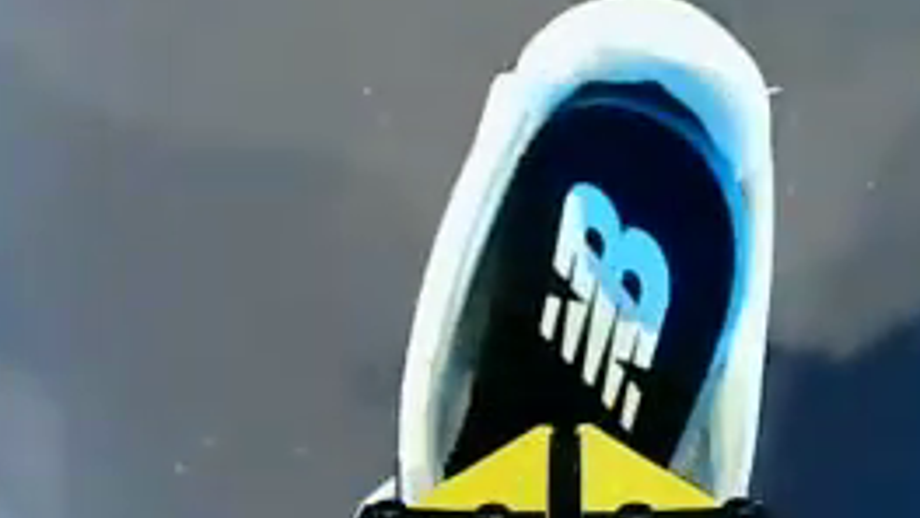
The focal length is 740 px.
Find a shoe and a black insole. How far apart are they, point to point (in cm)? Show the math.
Shoe: at (599, 271), depth ~ 14.9 cm
Black insole: at (631, 211), depth ~ 14.4 cm
Gap in the image plane ~ 1.4 cm
Depth gap = 14.9 - 14.4 = 0.5 cm
Distance = sqrt(gap in the image plane**2 + depth gap**2) = sqrt(1.4**2 + 0.5**2) = 1.5 cm
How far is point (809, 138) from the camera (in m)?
0.242
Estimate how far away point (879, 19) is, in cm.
24.6
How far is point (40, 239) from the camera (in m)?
0.238
